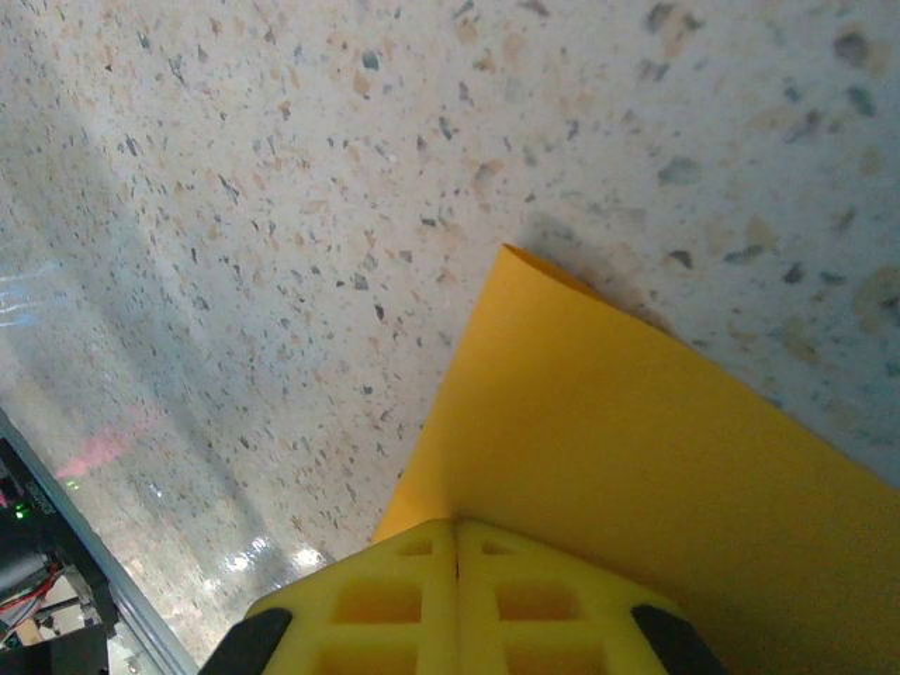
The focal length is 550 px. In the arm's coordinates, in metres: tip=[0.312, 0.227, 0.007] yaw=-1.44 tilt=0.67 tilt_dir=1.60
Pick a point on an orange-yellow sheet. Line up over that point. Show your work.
Orange-yellow sheet: pixel (580, 432)
Where the gripper would land: (463, 544)
Error right in the picture ~ 0.021 m
Error up in the picture ~ 0.031 m
Picture right, in the arm's axes = (cos(yaw), sin(yaw)) = (cos(-1.44), sin(-1.44)) = (0.130, -0.991)
Picture up, in the arm's axes = (-sin(yaw), cos(yaw)) = (0.991, 0.130)
Move = error right * picture right + error up * picture up = 0.021 * (0.130, -0.991) + 0.031 * (0.991, 0.130) = (0.033, -0.017) m
Goal = tip + move = (0.312, 0.227) + (0.033, -0.017) = (0.345, 0.210) m
Distance to move = sqrt(0.033**2 + (-0.017)**2) = 0.037 m
Already lined up (within 0.02 m)? 0.037 >= 0.02, so no
